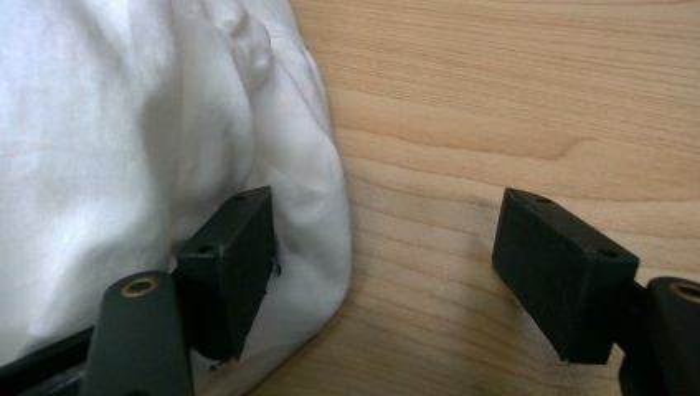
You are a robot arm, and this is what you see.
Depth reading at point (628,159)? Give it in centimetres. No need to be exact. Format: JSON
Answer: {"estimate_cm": 12}
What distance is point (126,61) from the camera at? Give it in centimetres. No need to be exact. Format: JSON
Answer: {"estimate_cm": 7}
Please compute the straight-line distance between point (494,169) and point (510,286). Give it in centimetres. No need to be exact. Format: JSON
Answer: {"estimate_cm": 5}
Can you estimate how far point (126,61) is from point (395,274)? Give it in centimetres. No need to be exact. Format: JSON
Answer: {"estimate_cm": 9}
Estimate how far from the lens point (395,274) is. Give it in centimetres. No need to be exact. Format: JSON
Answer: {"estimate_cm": 11}
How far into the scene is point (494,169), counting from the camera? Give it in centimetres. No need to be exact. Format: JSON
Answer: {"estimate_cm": 13}
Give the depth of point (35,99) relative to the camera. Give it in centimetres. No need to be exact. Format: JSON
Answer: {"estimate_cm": 6}
